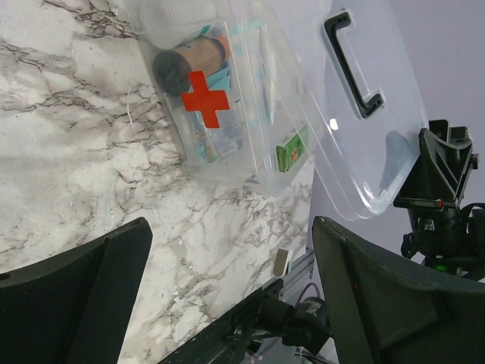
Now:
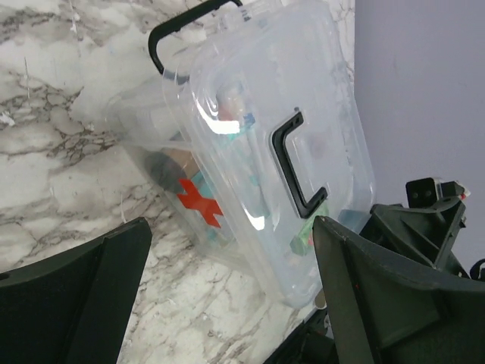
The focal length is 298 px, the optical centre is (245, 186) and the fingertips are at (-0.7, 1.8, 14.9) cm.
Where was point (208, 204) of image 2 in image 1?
[214, 99]
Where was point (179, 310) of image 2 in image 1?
[160, 224]
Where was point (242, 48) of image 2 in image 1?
out of view
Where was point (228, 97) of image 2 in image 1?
out of view
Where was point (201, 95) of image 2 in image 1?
out of view
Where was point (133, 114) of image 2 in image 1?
[157, 6]
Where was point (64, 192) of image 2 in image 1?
[83, 59]
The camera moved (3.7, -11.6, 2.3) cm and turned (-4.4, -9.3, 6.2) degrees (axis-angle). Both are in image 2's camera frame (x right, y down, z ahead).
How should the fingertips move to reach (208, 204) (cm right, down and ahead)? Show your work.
Same point in image 1: (214, 99)
Lens distortion: small
With the camera's turn undone = (214, 99) rotated by (4.4, 9.3, -6.2) degrees = (252, 76)
Disparity in y = 76 - 204 = -128 px
Pixels from centre = 76 - 186 = -110 px
Depth = (focal length * move down - pixels from centre * move ahead) / disparity = (298 * (-11.6) - (-110) * 2.3) / (-128) = (-3456.8 - (-253)) / (-128) = -3203.8 / (-128) = 25.0 cm
Right of the camera = (x - centre x) * depth / focal length = (208 - 245) * 25.0 / 298 = -3.1 cm
Down from the camera = (y - centre y) * depth / focal length = (204 - 186) * 25.0 / 298 = 1.5 cm
Offset = (right, down, depth) - fingertips = (-3.1, 1.5, 25.0) - (-0.7, 1.8, 14.9) = (-2.4, -0.3, 10.1) cm
Between the fingers? no
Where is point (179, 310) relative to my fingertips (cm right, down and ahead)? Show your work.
Same point in image 1: (160, 224)
Lens distortion: small
With the camera's turn undone = (160, 224) rotated by (4.4, 9.3, -6.2) degrees = (214, 206)
Disparity in y = 206 - 310 = -104 px
Pixels from centre = 206 - 186 = 20 px
Depth = (focal length * move down - pixels from centre * move ahead) / disparity = (298 * (-11.6) - 20 * 2.3) / (-104) = (-3456.8 - 46) / (-104) = -3502.8 / (-104) = 33.7 cm
Right of the camera ~ -7.6 cm
Down from the camera ~ 14.2 cm
Offset = (right, down, depth) - fingertips = (-7.6, 14.2, 33.7) - (-0.7, 1.8, 14.9) = (-6.9, 12.4, 18.8) cm
Between the fingers? no
